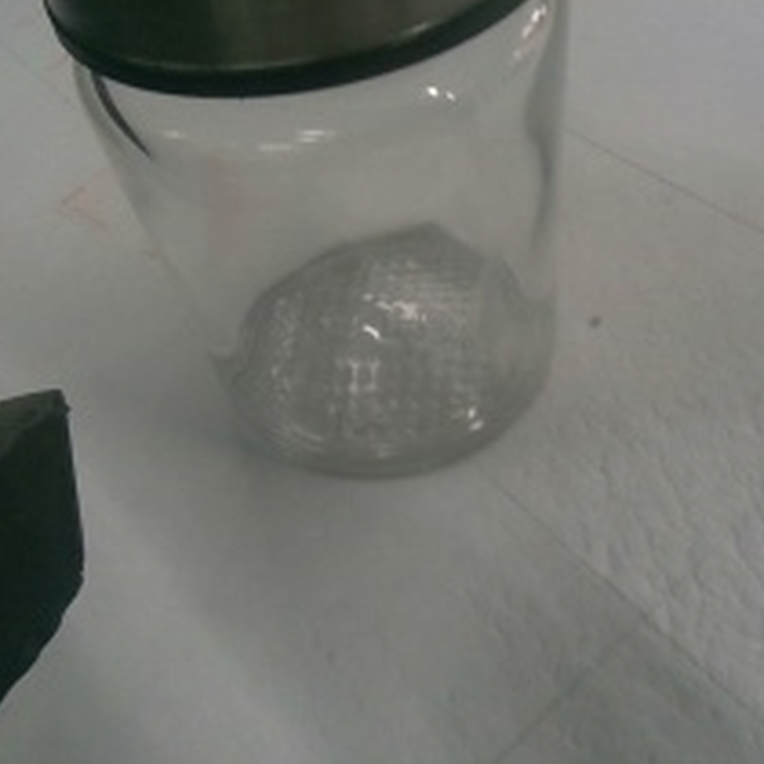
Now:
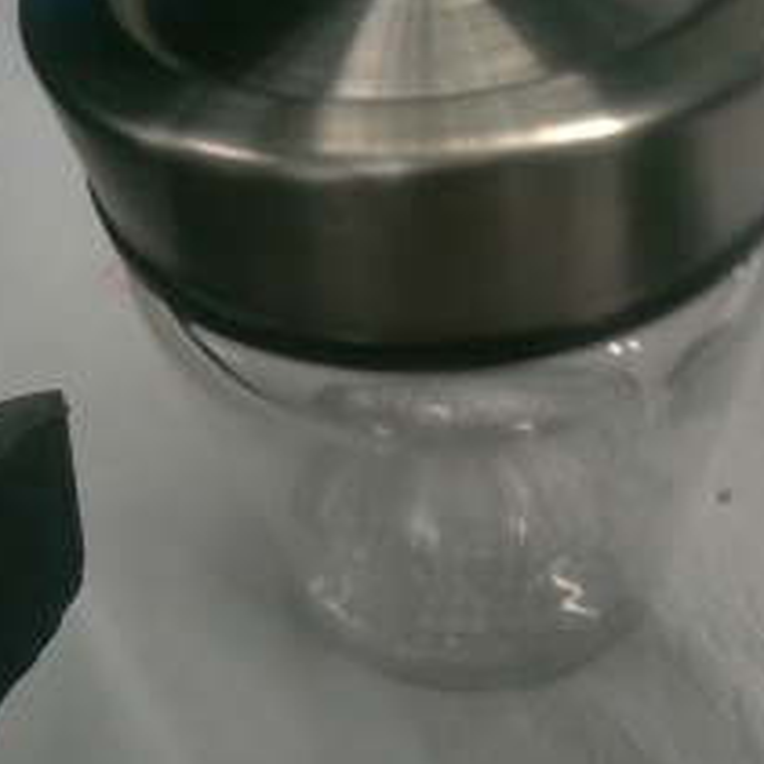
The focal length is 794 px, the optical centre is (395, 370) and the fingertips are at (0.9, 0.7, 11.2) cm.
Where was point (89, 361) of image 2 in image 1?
[58, 274]
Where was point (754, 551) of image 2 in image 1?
[619, 358]
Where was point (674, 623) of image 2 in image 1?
[553, 416]
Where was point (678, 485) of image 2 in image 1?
[554, 313]
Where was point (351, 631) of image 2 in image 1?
[289, 446]
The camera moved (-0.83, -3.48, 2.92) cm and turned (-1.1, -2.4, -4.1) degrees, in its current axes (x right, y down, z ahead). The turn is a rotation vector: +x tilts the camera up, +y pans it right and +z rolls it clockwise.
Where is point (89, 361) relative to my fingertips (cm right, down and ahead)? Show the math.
Match in image 1: (58, 274)
Lens distortion: small
Corrected for the turn = (58, 274) rotated by (1.1, 2.4, 4.1) degrees = (104, 238)
Disparity in y = 238 - 361 = -123 px
Pixels from centre = 238 - 370 = -132 px
Depth = (focal length * move down - pixels from centre * move ahead) / disparity = (794 * (-3.48) - (-132) * 2.92) / (-123) = (-2763.12 - (-385.44)) / (-123) = -2377.68 / (-123) = 19.3 cm
Right of the camera = (x - centre x) * depth / focal length = (89 - 395) * 19.3 / 794 = -7.4 cm
Down from the camera = (y - centre y) * depth / focal length = (361 - 370) * 19.3 / 794 = -0.2 cm
Offset = (right, down, depth) - fingertips = (-7.4, -0.2, 19.3) - (0.9, 0.7, 11.2) = (-8.3, -0.9, 8.1) cm
Between the fingers? no
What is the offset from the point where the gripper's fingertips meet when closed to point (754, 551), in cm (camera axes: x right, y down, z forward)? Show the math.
Match in image 1: (619, 358)
Lens distortion: small
Corrected for the turn = (619, 358) rotated by (1.1, 2.4, 4.1) degrees = (656, 360)
Disparity in y = 360 - 551 = -191 px
Pixels from centre = 360 - 370 = -10 px
Depth = (focal length * move down - pixels from centre * move ahead) / disparity = (794 * (-3.48) - (-10) * 2.92) / (-191) = (-2763.12 - (-29.2)) / (-191) = -2733.92 / (-191) = 14.3 cm
Right of the camera = (x - centre x) * depth / focal length = (754 - 395) * 14.3 / 794 = 6.5 cm
Down from the camera = (y - centre y) * depth / focal length = (551 - 370) * 14.3 / 794 = 3.3 cm
Offset = (right, down, depth) - fingertips = (6.5, 3.3, 14.3) - (0.9, 0.7, 11.2) = (5.6, 2.6, 3.1) cm
Between the fingers? no
